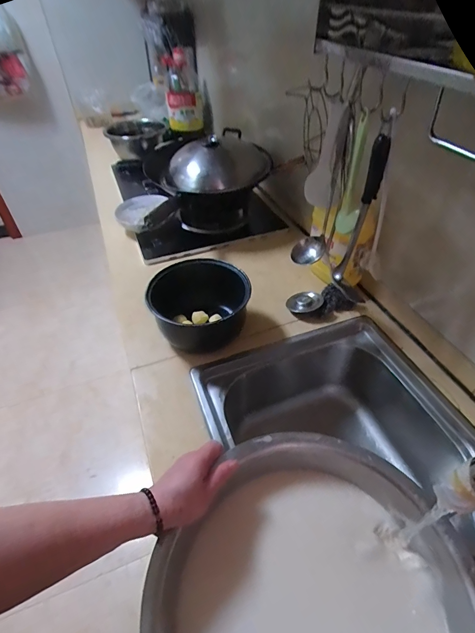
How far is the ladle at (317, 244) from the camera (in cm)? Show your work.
Endpoints: (351, 108), (295, 263)
Real size ≈ 28.8 cm
Size in pixels = √((351 − 295)² + (263 − 108)²) = 165 px
Focal length ≈ 350 px
Distance from the camera = focal length × real size ÷ size in pixels = 350 × 28.8 ÷ 165 = 61.1 cm
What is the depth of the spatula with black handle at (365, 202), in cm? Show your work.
Endpoints: (390, 109), (356, 303)
Real size ≈ 32.0 cm
Size in pixels = √((390 − 356)² + (303 − 109)²) = 197 px
Distance from the camera = focal length × real size ÷ size in pixels = 350 × 32.0 ÷ 197 = 56.9 cm
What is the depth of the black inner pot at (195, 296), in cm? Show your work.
Endpoints: (145, 297), (250, 297)
Real size ≈ 22.7 cm
Size in pixels = 250 − 145 = 105 px
Distance from the camera = focal length × real size ÷ size in pixels = 350 × 22.7 ÷ 105 = 75.7 cm
